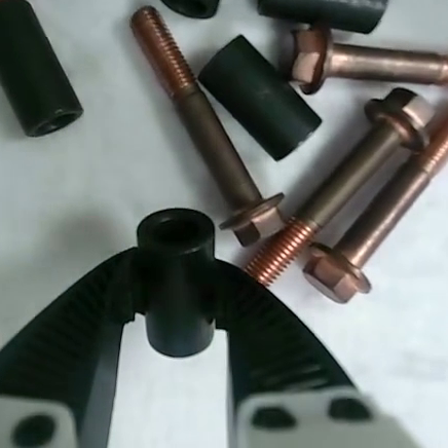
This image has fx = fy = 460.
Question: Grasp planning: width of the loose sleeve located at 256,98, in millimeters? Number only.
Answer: 17

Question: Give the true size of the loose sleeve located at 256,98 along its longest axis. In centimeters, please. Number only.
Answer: 3.5

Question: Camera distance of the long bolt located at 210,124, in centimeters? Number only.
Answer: 13.9

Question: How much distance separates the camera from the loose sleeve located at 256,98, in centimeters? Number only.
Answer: 13.3

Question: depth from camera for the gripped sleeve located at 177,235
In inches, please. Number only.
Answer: 4.9

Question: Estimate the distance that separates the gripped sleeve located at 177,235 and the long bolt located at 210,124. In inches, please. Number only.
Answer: 1.4

